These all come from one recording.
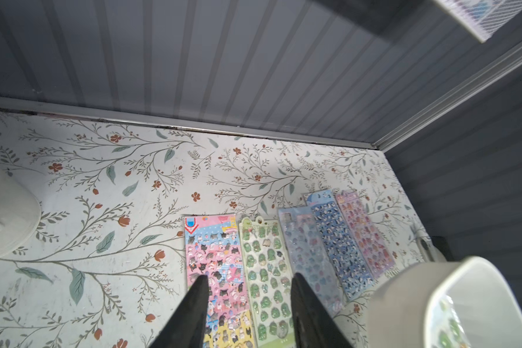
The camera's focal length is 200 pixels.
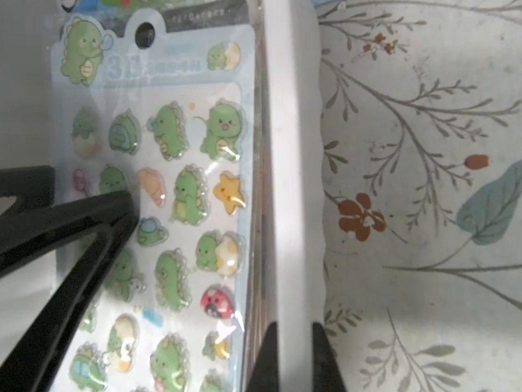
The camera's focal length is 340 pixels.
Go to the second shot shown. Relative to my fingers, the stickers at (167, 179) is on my left.
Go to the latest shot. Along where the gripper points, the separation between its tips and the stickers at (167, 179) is 34mm.
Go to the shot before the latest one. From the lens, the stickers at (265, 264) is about 360mm away.
